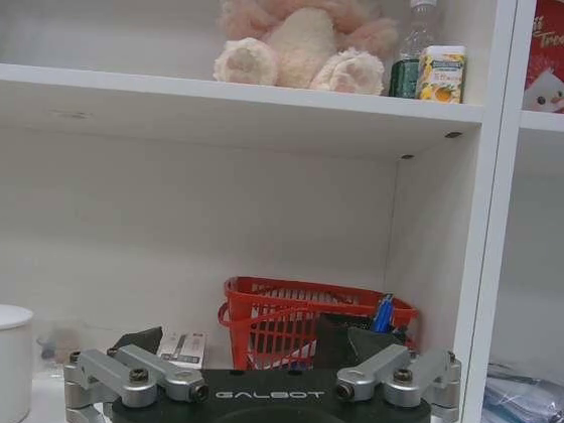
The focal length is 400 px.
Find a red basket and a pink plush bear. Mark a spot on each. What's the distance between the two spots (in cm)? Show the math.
Red basket: at (269, 314), depth ≈ 46.7 cm
Pink plush bear: at (307, 44), depth ≈ 49.8 cm
Gap across the image ≈ 34.2 cm
Depth gap = 49.8 - 46.7 = 3.1 cm
Distance = √(gap across the image² + depth gap²) = √(34.2² + 3.1²) = 34.3 cm
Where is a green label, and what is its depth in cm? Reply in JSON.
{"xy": [406, 69], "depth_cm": 49.8}
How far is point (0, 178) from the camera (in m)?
0.664
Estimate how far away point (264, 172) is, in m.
0.644
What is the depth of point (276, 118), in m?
0.457
